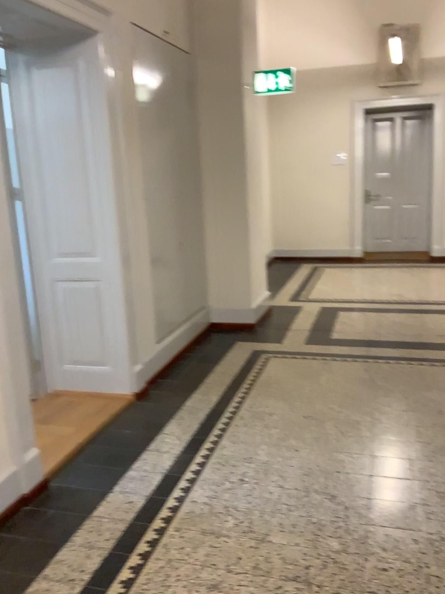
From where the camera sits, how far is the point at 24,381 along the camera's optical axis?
110 inches

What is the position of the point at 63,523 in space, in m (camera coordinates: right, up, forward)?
(-0.70, -1.00, 2.47)

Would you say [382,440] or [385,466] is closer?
[385,466]

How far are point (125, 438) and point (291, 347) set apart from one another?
1874 millimetres

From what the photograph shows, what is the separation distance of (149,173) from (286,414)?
2.00 metres

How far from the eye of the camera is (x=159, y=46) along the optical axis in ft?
13.9

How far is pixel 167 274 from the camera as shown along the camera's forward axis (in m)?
4.50

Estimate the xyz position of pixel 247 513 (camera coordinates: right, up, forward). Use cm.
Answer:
(11, -96, 247)

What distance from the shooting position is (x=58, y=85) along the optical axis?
3428 millimetres

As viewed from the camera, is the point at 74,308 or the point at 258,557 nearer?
the point at 258,557

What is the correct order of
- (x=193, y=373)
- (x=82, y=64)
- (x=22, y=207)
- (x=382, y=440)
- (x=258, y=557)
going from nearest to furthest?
(x=258, y=557)
(x=382, y=440)
(x=82, y=64)
(x=22, y=207)
(x=193, y=373)

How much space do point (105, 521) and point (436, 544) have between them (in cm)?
139

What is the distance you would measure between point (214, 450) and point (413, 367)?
1817mm

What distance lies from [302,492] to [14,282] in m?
1.67

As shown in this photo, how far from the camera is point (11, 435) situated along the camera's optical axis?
2603mm

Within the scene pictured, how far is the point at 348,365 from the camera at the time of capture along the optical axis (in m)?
4.20

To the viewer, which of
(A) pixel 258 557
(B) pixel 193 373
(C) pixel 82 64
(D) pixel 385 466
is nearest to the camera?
(A) pixel 258 557

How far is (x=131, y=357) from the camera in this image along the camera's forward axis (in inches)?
148

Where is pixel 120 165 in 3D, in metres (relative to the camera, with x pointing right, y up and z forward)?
(-0.66, 0.85, 3.56)

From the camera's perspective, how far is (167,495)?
2.64 meters

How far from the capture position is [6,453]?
2570 millimetres

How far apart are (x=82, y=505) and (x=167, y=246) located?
2343 mm

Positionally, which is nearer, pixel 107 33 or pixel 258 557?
pixel 258 557
